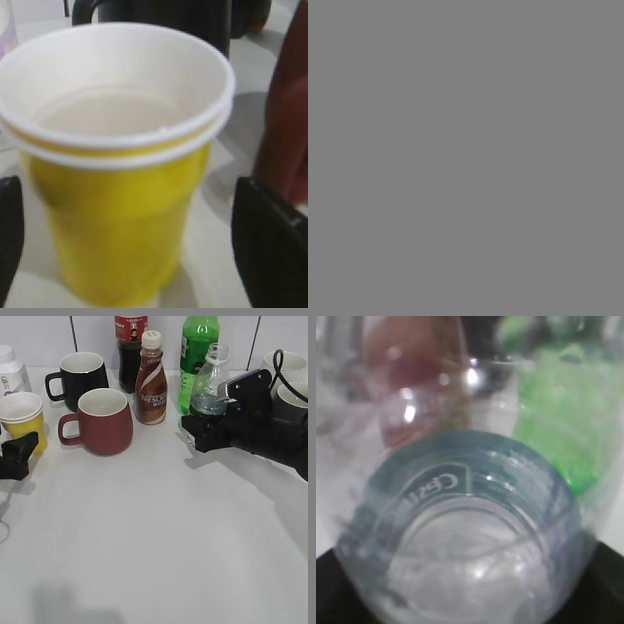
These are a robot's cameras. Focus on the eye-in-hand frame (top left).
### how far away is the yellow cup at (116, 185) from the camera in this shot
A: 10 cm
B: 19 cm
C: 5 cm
A

